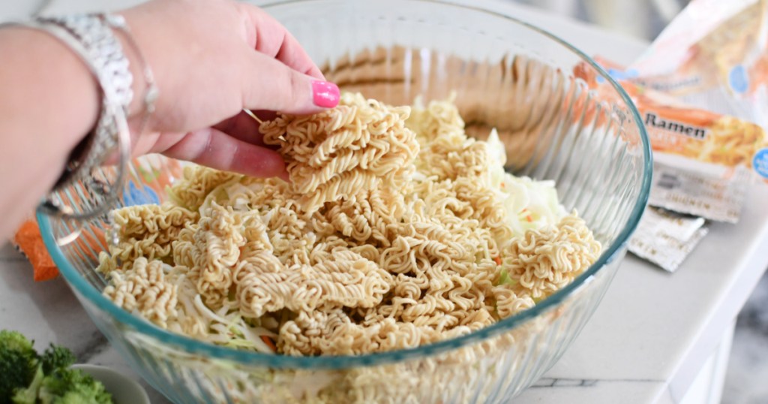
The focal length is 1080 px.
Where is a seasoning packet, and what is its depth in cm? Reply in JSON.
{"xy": [667, 237], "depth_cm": 59.0}
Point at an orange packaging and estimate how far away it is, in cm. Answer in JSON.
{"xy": [694, 151], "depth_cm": 61.8}
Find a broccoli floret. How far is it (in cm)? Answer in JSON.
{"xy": [72, 389], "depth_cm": 43.2}
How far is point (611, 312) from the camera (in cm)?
55.1
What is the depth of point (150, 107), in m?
0.416
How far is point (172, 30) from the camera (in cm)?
42.5
